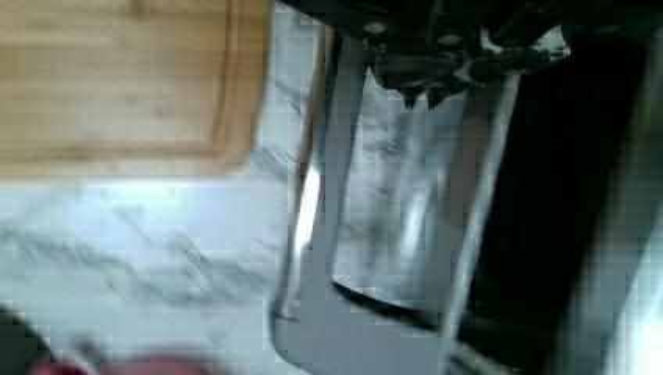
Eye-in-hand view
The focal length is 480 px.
Is the spot at [236, 280] nearer to the point the photo was taken from than the spot at [36, 17]?
Answer: No.
quick q: the spot at [19, 75] farther from cam than the spot at [244, 355]?
Answer: No.
Kindly provide the distance between the spot at [36, 17] and the spot at [244, 355]. Tell me briefly.
Answer: Somewhere around 25.3 cm.
